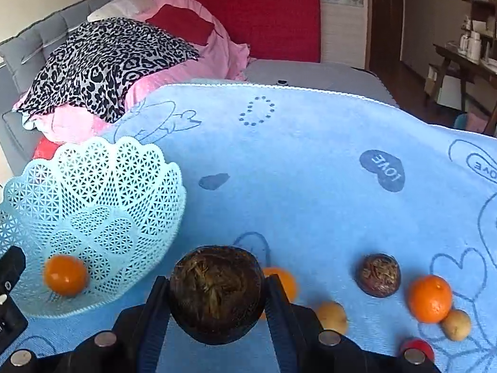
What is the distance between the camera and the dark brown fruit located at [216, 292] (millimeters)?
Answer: The dark brown fruit located at [216, 292] sits about 100 mm away.
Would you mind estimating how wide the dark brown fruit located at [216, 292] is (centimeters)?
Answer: Best guess: 3.6 cm.
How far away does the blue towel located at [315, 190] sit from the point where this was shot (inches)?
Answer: Around 12.1 in.
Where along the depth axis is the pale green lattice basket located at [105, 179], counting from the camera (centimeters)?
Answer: 31.9 cm, roughly.
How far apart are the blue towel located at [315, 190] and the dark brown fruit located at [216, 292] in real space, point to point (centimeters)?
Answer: Around 23.9 cm.
